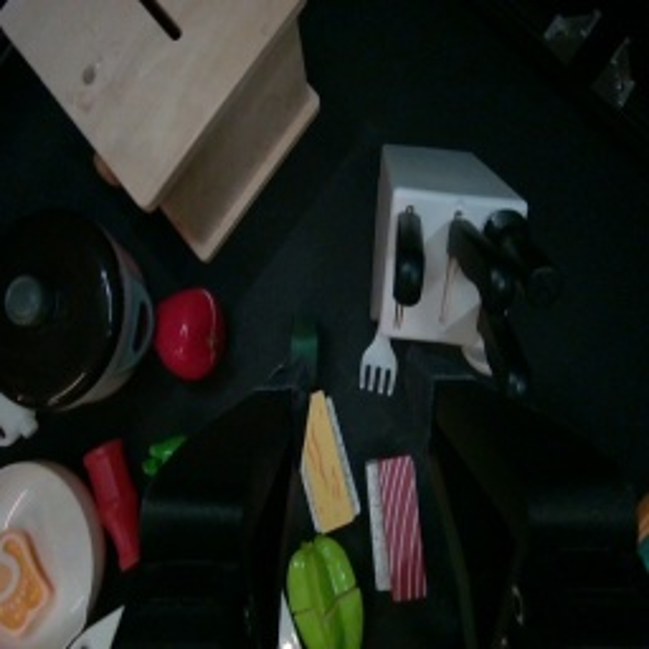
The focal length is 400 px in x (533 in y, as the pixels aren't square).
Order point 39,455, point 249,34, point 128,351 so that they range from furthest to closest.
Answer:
point 39,455, point 128,351, point 249,34

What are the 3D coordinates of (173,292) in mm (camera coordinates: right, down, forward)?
(-143, -23, 378)

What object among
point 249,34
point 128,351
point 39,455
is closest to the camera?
point 249,34

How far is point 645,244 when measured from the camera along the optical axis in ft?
1.143

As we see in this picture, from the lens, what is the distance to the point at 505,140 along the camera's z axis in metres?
0.369

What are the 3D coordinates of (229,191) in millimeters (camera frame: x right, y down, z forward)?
(-84, -89, 353)

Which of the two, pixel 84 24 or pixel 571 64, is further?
pixel 571 64

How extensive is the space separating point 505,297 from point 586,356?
222mm

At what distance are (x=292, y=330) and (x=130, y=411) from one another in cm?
16.9

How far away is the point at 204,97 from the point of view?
265mm

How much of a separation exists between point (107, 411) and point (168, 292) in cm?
10.1

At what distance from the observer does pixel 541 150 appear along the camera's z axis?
365mm

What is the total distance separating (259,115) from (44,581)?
35.7cm

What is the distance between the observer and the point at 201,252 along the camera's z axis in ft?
1.208

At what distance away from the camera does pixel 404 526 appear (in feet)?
1.033

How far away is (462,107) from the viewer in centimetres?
37.5

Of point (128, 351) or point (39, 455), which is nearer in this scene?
point (128, 351)

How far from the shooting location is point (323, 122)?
15.15 inches

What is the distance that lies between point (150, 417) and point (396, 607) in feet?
0.824

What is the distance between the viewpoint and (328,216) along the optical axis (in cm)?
37.4

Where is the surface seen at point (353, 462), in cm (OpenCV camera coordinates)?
(2.6, 9.0, 34.8)

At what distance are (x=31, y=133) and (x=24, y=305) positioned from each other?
0.210 m
